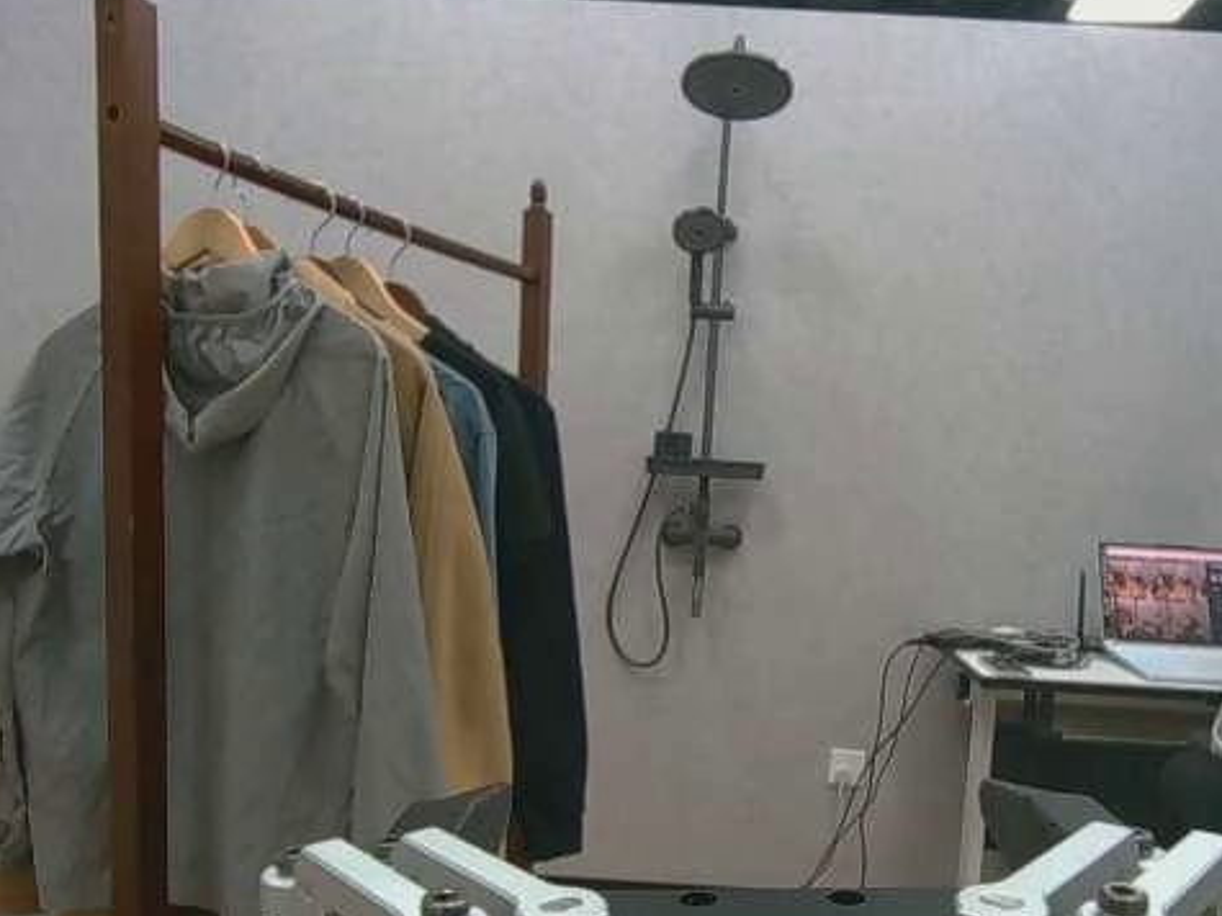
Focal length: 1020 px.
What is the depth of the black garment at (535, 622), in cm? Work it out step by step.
Physical size ≈ 63.9 cm
Endpoints: (485, 359), (579, 846)
Apparent size = √((579 - 485)² + (846 - 359)²) = 496 px
Depth = focal length × physical size / apparent size = 1020 × 63.9 / 496 = 131.4 cm
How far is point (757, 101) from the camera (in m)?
2.048
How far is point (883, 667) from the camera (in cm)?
247.7
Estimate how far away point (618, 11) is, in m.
2.326
